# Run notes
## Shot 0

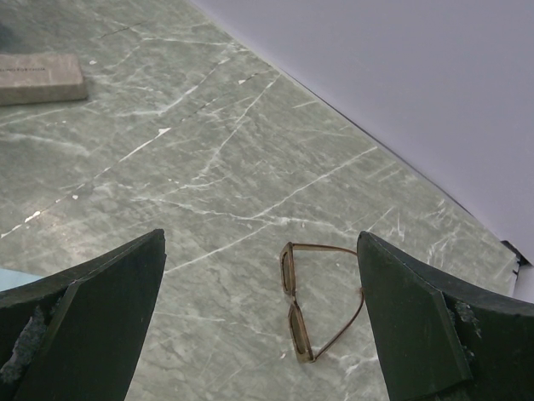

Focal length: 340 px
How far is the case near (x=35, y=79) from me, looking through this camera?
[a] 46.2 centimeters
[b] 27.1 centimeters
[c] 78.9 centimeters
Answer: a
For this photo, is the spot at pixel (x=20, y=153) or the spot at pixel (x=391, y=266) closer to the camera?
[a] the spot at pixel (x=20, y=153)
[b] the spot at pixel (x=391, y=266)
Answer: b
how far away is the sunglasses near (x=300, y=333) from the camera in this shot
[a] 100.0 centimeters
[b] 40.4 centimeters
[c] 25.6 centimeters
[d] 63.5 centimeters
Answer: b
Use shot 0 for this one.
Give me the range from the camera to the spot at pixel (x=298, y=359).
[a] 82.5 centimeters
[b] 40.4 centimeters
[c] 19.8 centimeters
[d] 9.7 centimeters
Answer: b
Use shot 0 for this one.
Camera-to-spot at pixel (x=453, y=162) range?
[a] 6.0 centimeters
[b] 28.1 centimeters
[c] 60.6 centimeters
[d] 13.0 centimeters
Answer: c
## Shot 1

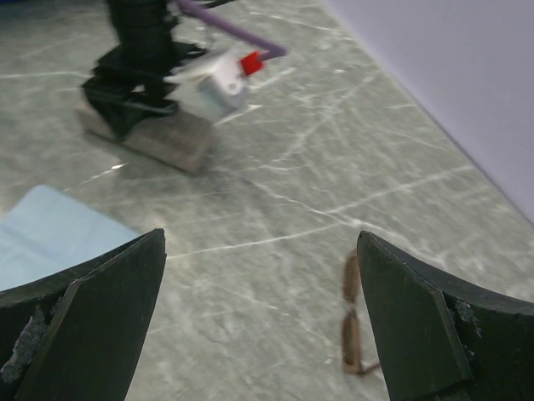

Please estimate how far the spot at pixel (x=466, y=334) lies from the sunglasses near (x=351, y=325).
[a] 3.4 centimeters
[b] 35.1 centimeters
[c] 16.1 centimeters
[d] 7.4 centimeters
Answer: b
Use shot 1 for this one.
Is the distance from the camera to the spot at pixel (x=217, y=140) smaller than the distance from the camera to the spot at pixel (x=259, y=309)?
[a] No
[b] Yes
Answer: a
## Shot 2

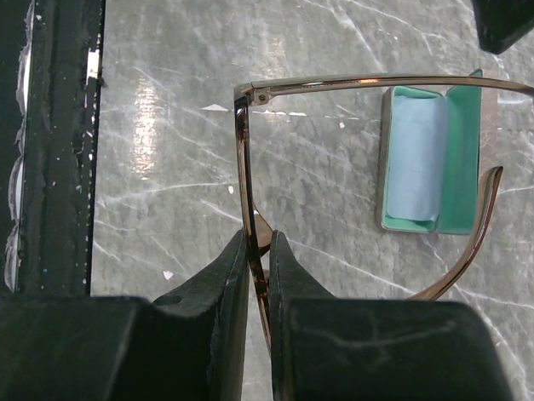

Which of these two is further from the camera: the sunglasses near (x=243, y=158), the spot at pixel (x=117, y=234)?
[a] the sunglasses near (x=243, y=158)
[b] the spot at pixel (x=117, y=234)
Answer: b
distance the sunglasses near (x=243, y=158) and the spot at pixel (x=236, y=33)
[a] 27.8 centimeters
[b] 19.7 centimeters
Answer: a
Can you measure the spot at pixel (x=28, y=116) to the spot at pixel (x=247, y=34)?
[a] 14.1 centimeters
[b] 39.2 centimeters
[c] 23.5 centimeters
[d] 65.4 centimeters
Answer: c
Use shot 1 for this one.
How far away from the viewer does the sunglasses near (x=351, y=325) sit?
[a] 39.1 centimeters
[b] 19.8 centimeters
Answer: a
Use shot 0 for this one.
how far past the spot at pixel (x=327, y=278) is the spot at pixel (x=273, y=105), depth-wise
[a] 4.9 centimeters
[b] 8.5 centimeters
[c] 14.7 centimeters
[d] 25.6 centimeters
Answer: c
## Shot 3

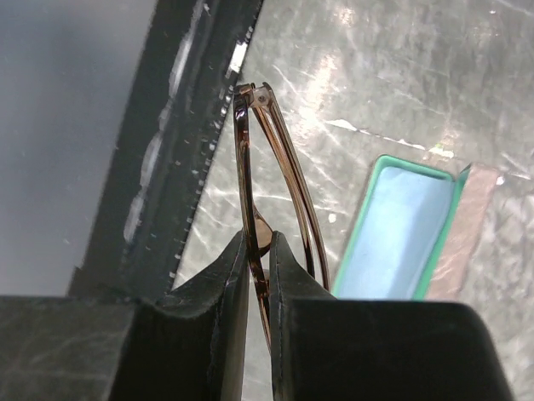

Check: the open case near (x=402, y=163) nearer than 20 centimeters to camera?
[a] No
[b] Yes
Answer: a
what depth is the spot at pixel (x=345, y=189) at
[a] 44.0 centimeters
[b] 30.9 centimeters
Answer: b
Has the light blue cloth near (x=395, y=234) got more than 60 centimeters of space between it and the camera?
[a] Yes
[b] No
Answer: b
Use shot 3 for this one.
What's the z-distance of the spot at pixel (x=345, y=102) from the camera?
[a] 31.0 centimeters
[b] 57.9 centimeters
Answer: a
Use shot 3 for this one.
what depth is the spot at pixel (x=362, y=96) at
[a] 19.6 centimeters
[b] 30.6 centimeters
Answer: b
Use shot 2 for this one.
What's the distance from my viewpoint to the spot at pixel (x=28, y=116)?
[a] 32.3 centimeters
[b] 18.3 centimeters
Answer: a
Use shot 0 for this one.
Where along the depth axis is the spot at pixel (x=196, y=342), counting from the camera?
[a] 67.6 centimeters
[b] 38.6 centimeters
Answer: b
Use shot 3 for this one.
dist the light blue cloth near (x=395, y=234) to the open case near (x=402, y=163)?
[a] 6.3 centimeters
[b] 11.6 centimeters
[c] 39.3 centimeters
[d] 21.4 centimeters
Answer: a
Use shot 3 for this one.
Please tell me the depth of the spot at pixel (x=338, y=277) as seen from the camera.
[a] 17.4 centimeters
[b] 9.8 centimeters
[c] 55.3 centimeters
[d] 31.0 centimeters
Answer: d
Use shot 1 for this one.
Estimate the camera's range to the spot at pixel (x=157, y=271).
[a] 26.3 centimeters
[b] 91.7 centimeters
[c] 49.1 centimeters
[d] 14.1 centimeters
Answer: d
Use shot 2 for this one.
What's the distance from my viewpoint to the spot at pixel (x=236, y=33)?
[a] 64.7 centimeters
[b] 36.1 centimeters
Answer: b
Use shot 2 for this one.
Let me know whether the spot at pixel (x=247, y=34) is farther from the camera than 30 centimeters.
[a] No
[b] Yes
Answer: b
